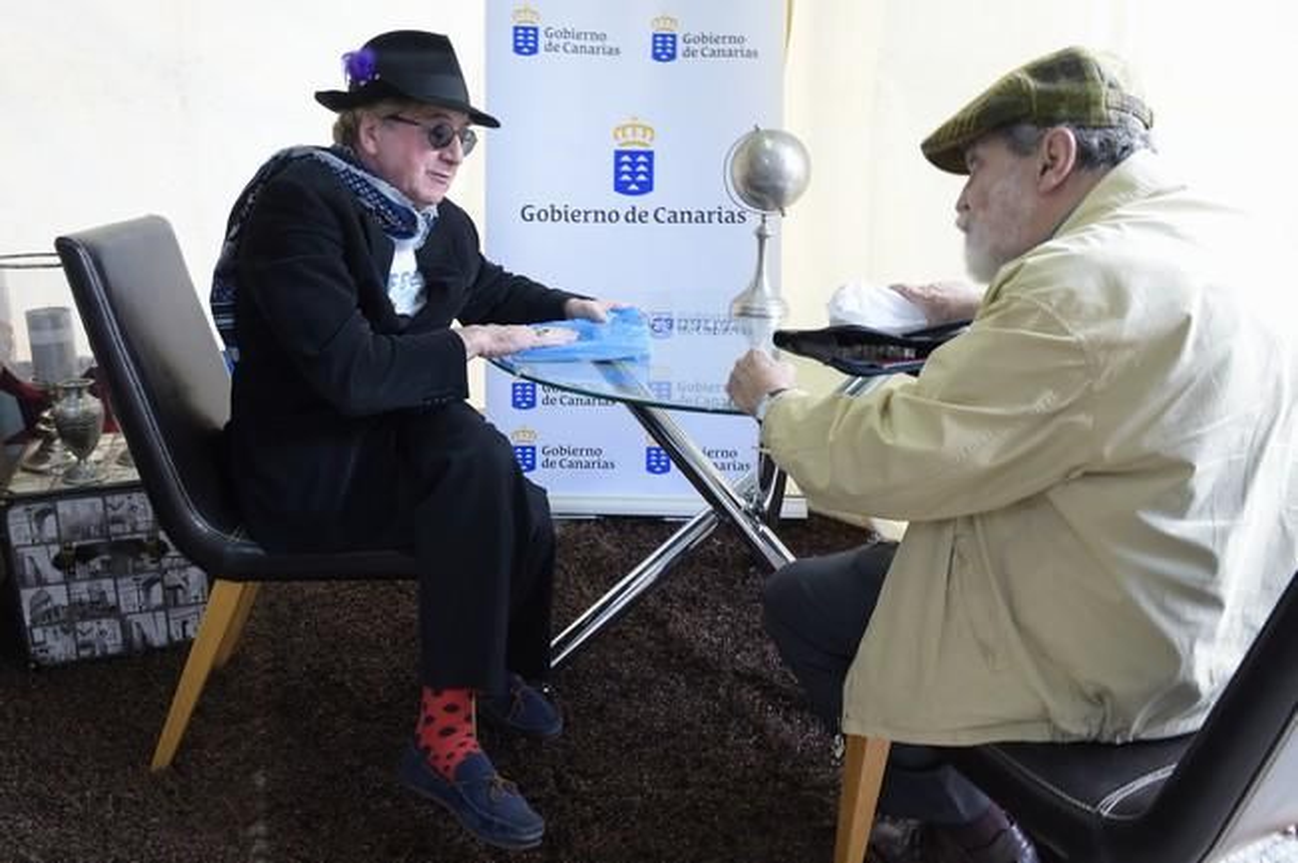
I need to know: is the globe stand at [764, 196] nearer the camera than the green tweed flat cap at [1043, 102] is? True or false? False.
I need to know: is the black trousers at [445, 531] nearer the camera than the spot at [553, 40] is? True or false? True.
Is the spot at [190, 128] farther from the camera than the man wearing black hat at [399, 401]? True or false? True.
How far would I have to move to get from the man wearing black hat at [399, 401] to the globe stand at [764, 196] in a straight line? 0.94 m.
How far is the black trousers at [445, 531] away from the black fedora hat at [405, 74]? 0.74 m.
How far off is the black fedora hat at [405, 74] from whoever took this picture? 2.46 m.
